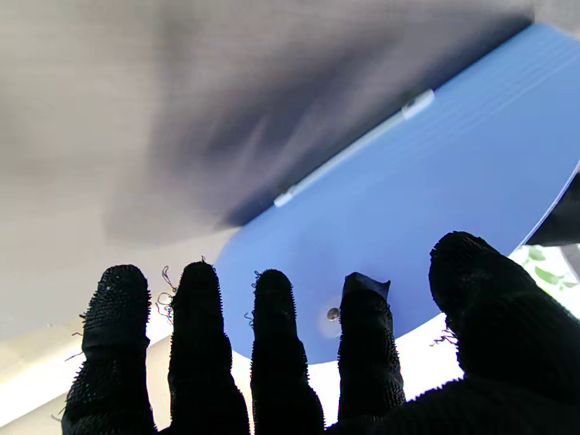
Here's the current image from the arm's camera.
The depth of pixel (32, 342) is 0.518 m.
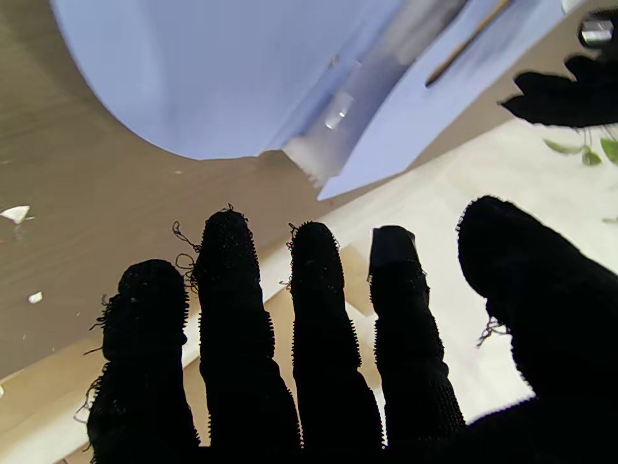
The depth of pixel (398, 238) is 0.129 m.
